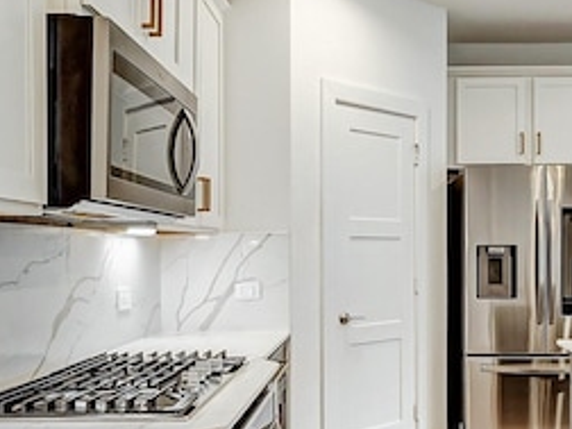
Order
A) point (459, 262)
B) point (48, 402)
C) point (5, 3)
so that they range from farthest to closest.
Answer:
point (459, 262)
point (48, 402)
point (5, 3)

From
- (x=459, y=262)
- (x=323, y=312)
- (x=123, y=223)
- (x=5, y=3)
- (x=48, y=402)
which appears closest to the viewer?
(x=5, y=3)

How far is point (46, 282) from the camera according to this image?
2.26 metres

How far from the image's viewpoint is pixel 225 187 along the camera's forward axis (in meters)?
3.53

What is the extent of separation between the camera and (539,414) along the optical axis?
3.95 meters

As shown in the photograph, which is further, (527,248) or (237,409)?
(527,248)

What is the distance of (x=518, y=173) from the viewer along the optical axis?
405 centimetres

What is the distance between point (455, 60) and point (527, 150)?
0.95 metres

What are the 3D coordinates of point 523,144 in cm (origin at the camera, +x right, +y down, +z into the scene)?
(150, -44, 444)

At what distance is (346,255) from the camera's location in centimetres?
371

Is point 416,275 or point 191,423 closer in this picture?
point 191,423

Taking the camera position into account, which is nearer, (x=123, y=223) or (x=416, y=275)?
(x=123, y=223)

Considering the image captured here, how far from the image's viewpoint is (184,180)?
2277mm

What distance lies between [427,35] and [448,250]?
1.29 meters

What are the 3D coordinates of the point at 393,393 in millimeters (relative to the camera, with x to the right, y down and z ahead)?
(609, 1008, 3930)

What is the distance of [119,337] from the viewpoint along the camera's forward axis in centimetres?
286

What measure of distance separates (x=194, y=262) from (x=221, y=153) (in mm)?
527

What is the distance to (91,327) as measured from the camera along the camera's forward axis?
8.51ft

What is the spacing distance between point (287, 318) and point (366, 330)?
1.85ft

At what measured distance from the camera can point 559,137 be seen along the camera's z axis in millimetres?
4432

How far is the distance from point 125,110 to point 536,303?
9.80ft

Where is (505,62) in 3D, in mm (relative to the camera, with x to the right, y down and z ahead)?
(1545, -1059, 4993)

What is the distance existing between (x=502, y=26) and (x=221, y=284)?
2.59 metres
